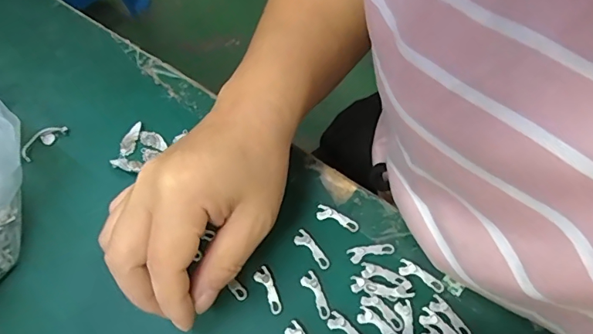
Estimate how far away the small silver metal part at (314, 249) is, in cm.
28.4
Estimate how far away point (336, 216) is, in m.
0.291
